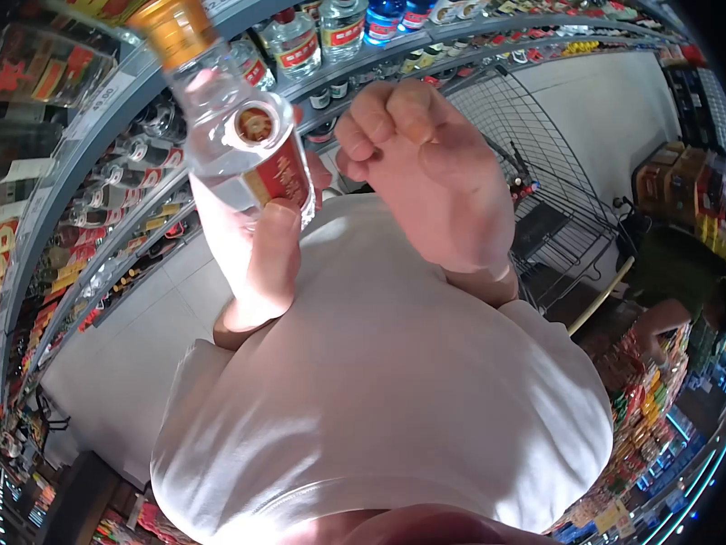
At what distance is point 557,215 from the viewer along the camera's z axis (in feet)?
2.739

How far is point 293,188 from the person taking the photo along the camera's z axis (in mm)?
132

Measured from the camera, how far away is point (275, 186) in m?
0.119

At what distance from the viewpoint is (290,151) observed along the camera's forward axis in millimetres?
113

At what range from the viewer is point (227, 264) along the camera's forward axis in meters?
0.167

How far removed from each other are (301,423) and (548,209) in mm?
1081

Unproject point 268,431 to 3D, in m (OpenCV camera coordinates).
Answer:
(-0.068, 0.119, 0.175)

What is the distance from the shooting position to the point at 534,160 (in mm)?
872

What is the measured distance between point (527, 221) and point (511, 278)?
75.3 cm

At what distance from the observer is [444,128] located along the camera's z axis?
0.134 metres

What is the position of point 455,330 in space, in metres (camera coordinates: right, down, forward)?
(0.083, 0.051, 0.236)

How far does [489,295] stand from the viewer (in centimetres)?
30.0

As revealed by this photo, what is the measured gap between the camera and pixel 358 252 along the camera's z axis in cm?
35.8

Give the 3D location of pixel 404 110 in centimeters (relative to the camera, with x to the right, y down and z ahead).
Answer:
(2.1, -7.5, 11.3)
